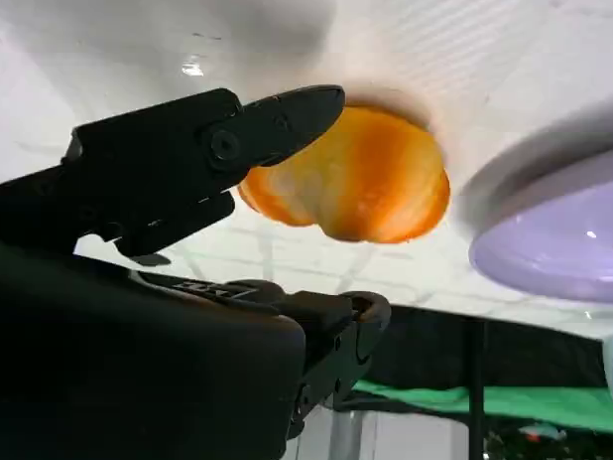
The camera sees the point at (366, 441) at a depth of 2.02 meters.
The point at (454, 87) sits 0.15 meters from the camera.
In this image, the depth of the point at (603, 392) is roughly 0.71 meters.
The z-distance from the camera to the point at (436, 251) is 0.32 meters.
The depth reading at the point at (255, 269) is 0.45 meters.
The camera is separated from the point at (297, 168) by 0.16 meters.
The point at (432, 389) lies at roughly 0.71 meters from the camera.
